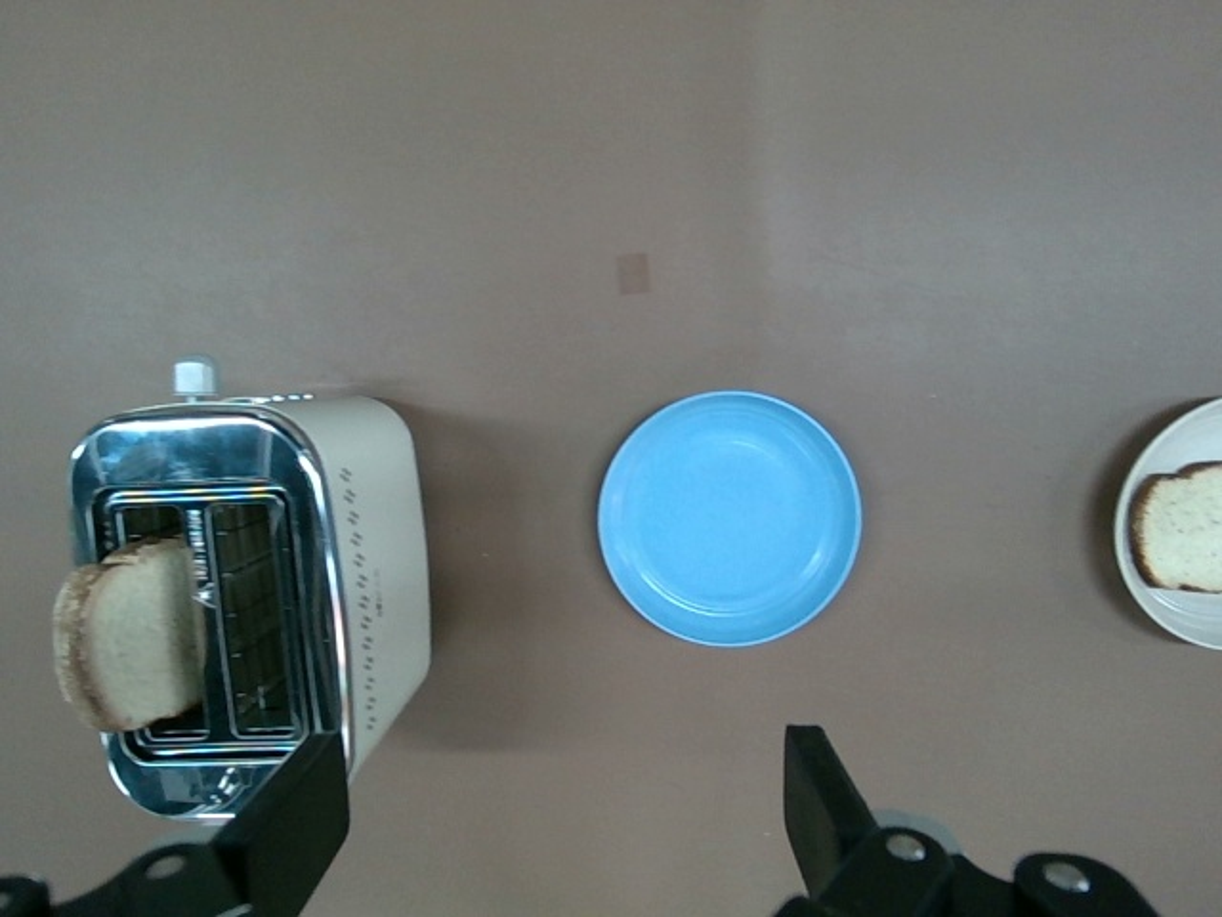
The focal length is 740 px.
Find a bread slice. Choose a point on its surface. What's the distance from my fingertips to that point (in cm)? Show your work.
Where the fingertips would meet: at (570, 746), depth ≈ 16.4 cm
Bread slice: at (128, 619), depth ≈ 40.0 cm
Forward = object depth − fingertip depth = 40.0 − 16.4 = 23.6 cm
Right of the fingertips ≈ -25.6 cm
Down from the fingertips ≈ 2.1 cm
Straight-line distance = √(forward² + right² + down²) = √(23.6² + (-25.6)² + 2.1²) = 34.9 cm
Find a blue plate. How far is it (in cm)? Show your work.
Position in the image: (732, 501)
Edges: (598, 518), (860, 518)
Apparent size = 860 − 598 = 262 px
True size ≈ 20.0 cm
Distance = focal length × true size ÷ apparent size = 740 × 20.0 ÷ 262 = 56.5 cm
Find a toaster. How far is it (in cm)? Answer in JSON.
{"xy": [291, 491], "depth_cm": 41.0}
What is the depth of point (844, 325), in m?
0.565
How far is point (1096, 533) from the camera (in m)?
0.577
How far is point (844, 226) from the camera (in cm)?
55.5
